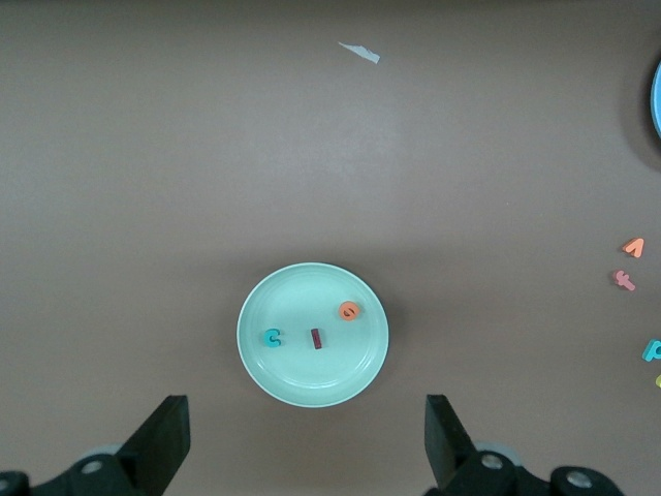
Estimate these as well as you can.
pixel (501, 273) z distance from camera:
53 cm
pixel (131, 327) range from camera:
55 cm
estimated depth of pixel (310, 474):
58 cm
pixel (501, 273) ↔ pixel (124, 205) distance:
51 cm
